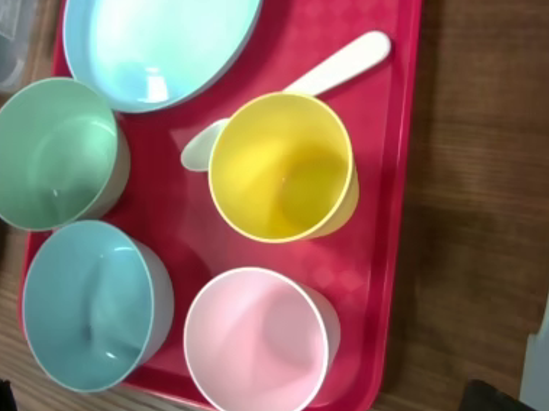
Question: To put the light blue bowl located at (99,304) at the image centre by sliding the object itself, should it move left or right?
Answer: Right.

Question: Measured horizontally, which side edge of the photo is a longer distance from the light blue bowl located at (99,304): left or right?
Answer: Right.

